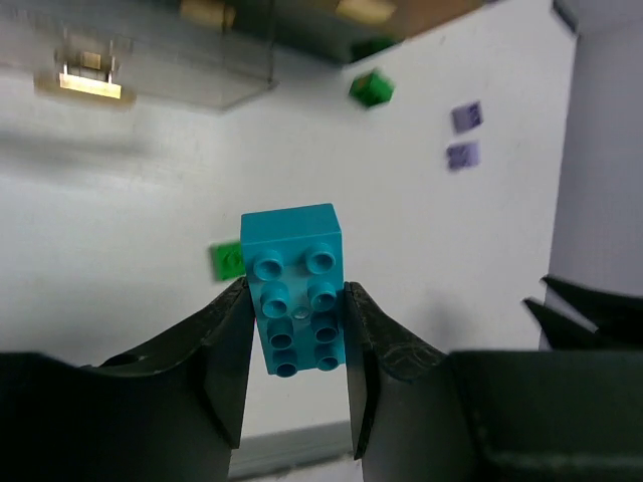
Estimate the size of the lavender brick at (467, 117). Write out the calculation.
True size ~ 3.8 cm
Endpoints: (453, 121), (480, 114)
Size in pixels = sqrt((480 - 453)**2 + (121 - 114)**2) = 28 px
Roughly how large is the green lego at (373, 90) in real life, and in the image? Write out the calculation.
True size ~ 4.0 cm
Endpoints: (358, 77), (387, 102)
Size in pixels = sqrt((387 - 358)**2 + (102 - 77)**2) = 38 px
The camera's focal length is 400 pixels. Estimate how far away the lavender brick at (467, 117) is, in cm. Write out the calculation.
Depth = focal length * true size / size in pixels = 400 * 3.8 / 28 = 54.3 cm
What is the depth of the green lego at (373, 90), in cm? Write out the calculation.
Depth = focal length * true size / size in pixels = 400 * 4.0 / 38 = 42.1 cm
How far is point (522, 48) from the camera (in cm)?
64.3
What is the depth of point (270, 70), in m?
0.37
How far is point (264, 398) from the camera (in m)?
0.38
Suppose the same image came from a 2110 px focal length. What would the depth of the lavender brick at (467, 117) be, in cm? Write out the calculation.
Depth = focal length * true size / size in pixels = 2110 * 3.8 / 28 = 286.4 cm
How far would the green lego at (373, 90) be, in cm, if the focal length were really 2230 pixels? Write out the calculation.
Depth = focal length * true size / size in pixels = 2230 * 4.0 / 38 = 234.7 cm
